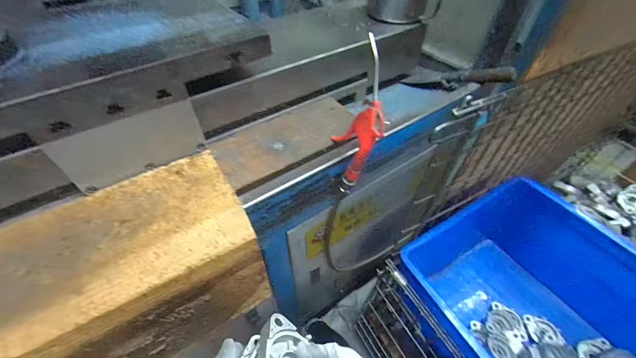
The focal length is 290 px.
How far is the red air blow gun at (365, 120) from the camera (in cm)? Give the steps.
Endpoints: (372, 32), (343, 192)
Real span ≈ 25.2 cm
Span in the image = sqrt((372 - 343)^2 + (192 - 32)^2) = 163 px
Depth = focal length * real span / span in the image = 290 * 25.2 / 163 = 44.8 cm
